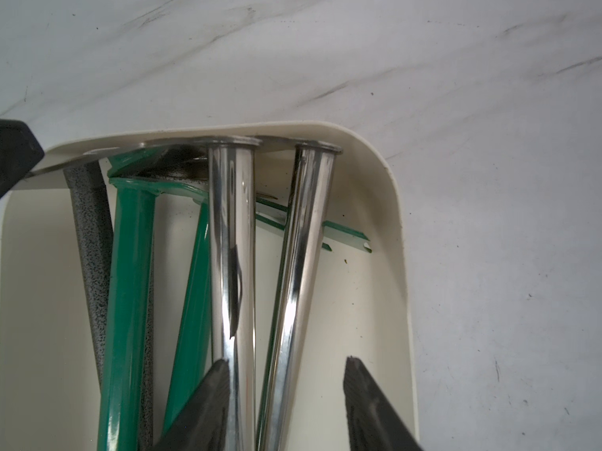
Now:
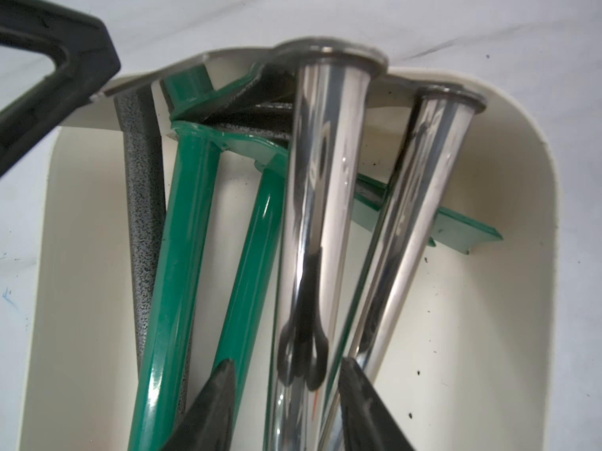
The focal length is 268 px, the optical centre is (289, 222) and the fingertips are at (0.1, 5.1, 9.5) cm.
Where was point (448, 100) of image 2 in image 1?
[315, 150]
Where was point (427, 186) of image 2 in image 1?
[311, 211]
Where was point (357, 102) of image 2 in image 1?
[246, 170]
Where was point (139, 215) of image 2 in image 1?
[90, 259]
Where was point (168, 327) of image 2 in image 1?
[122, 352]
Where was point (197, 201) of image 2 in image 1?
[139, 239]
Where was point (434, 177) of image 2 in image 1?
[315, 204]
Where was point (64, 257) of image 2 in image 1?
[23, 306]
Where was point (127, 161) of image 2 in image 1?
[76, 213]
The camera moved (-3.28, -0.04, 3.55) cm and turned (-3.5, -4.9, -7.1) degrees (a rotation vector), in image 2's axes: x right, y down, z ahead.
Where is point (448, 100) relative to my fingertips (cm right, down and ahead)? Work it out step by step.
Match in image 1: (315, 150)
Lens distortion: small
Corrected for the turn = (315, 150) rotated by (3.5, 4.9, 7.1) degrees = (349, 136)
Shift in x = 349 − 448 = -99 px
Pixels from centre = 349 − 289 = 60 px
Depth = (focal length × move right − pixels from centre × move ahead) ÷ shift = (268 × (-3.28) − 60 × 3.55) ÷ (-99) = (-879.04 − 213) ÷ (-99) = -1092.04 ÷ (-99) = 11.0 cm
Right of the camera ≈ 6.6 cm
Down from the camera ≈ -4.7 cm
From the fingertips = (right, down, depth) − fingertips = (6.6, -4.7, 11.0) − (0.1, 5.1, 9.5) = (6.5, -9.8, 1.5) cm
Between the fingers? no
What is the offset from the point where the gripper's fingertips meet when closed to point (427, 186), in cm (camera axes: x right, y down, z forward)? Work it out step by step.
Match in image 1: (311, 211)
Lens distortion: small
Corrected for the turn = (311, 211) rotated by (3.5, 4.9, 7.1) degrees = (337, 199)
Shift in x = 337 − 427 = -90 px
Pixels from centre = 337 − 289 = 48 px
Depth = (focal length × move right − pixels from centre × move ahead) ÷ shift = (268 × (-3.28) − 48 × 3.55) ÷ (-90) = (-879.04 − 170.4) ÷ (-90) = -1049.44 ÷ (-90) = 11.7 cm
Right of the camera = (x − centre x) × depth ÷ focal length = (427 − 289) × 11.7 ÷ 268 = 6.0 cm
Down from the camera = (y − centre y) × depth ÷ focal length = (186 − 222) × 11.7 ÷ 268 = -1.6 cm
From the fingertips = (right, down, depth) − fingertips = (6.0, -1.6, 11.7) − (0.1, 5.1, 9.5) = (5.9, -6.7, 2.2) cm
Between the fingers? no
